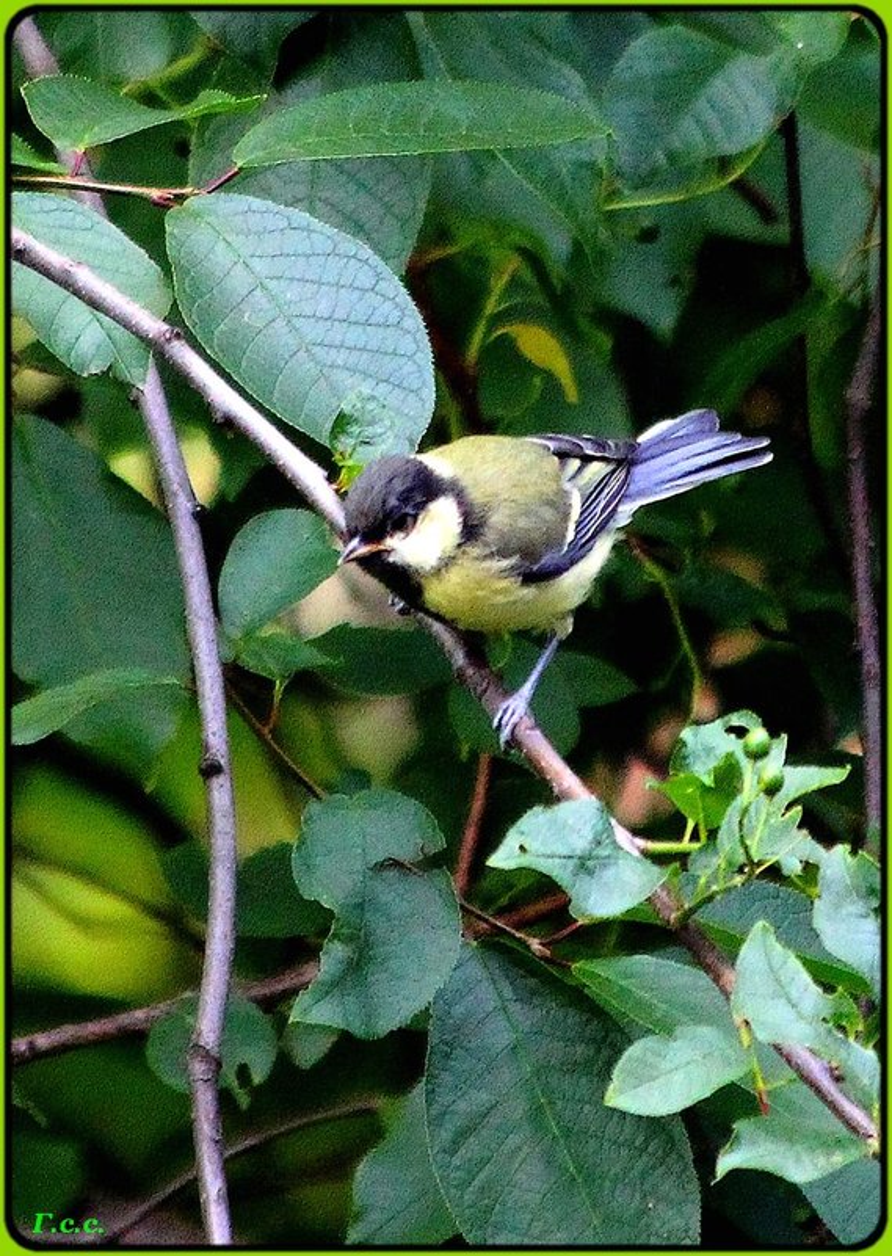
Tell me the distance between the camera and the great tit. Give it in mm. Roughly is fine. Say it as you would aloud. Six hundred eighty millimetres
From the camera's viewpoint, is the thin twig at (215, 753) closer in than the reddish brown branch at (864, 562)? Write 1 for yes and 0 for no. 1
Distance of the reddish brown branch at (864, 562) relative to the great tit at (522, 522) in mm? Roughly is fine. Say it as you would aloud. One hundred six millimetres
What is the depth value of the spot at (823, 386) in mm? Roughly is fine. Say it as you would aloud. Six hundred eighty-seven millimetres
